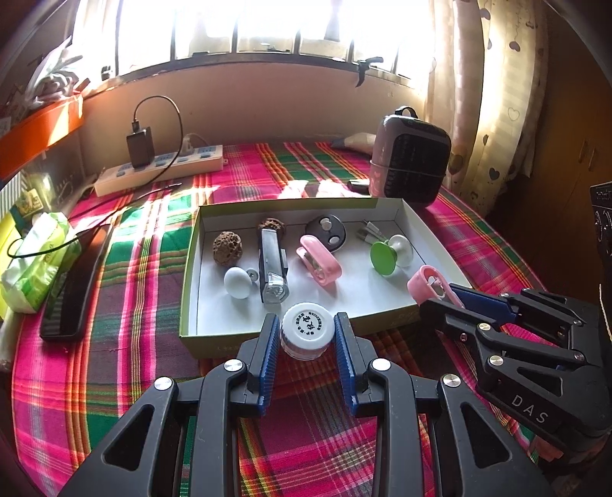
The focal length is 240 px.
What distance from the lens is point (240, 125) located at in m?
0.457

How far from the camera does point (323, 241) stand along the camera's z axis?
0.230 meters

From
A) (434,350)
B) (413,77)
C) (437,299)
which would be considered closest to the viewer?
(437,299)

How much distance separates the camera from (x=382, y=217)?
0.938 feet

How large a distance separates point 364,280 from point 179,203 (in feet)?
0.839

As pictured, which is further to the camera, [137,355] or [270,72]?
[270,72]

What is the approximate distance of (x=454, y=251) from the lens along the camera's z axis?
0.889 feet

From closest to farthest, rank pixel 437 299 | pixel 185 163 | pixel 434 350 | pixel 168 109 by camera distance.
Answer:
1. pixel 437 299
2. pixel 434 350
3. pixel 185 163
4. pixel 168 109

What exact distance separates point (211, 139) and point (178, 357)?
0.477m

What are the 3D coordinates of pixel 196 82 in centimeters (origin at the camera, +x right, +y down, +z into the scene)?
(-23.1, -37.7, 35.5)

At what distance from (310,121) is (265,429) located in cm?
58.5

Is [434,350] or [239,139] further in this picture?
[239,139]

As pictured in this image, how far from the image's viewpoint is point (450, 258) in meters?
0.204

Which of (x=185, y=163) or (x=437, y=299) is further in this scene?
(x=185, y=163)

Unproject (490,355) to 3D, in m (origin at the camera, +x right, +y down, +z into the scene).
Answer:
(0.085, 0.044, 0.077)

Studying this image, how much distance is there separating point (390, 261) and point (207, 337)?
0.166m

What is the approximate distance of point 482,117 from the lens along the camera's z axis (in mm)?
516

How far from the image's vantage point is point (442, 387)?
6.2 cm

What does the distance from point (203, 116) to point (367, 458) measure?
0.602 meters

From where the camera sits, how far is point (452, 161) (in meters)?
0.420

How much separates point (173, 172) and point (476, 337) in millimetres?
428

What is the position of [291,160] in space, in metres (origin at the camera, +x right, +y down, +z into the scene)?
(-0.027, -0.186, 0.416)

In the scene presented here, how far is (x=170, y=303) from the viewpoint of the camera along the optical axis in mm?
178
